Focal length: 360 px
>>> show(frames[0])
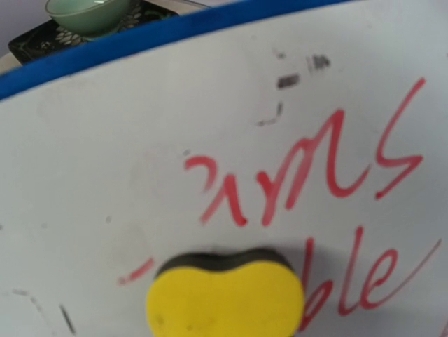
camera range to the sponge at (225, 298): 7.6 cm.
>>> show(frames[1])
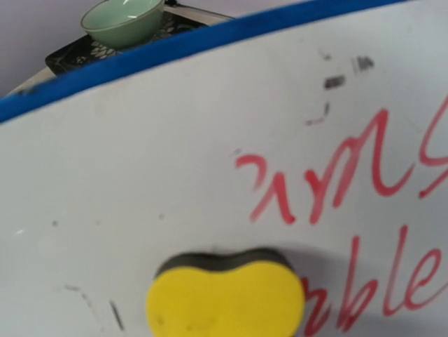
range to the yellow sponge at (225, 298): 7.5 cm.
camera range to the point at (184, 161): 9.0 cm.
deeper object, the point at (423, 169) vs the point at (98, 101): The point at (423, 169).
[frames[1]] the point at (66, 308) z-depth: 9.0 cm.
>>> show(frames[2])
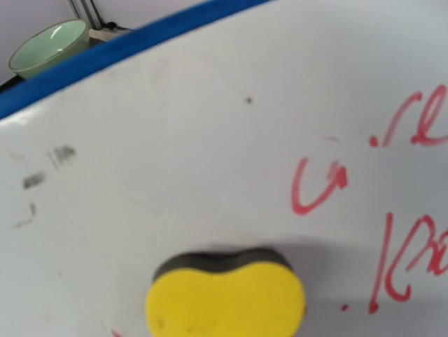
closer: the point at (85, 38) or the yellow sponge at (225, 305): The yellow sponge at (225, 305).
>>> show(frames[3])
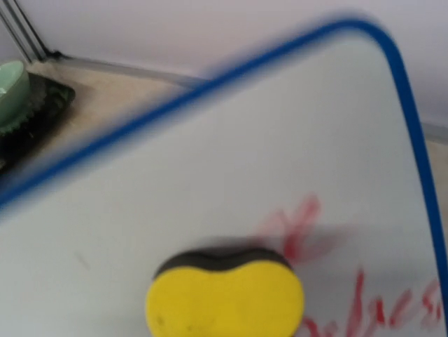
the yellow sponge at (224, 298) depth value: 7.4 cm.
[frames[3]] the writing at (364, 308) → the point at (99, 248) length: 8.9 cm.
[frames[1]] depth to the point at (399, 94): 9.7 cm.
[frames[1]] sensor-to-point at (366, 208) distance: 10.3 cm.
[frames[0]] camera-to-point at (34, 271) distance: 8.1 cm.
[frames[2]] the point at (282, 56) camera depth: 8.7 cm.
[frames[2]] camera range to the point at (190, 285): 7.4 cm.
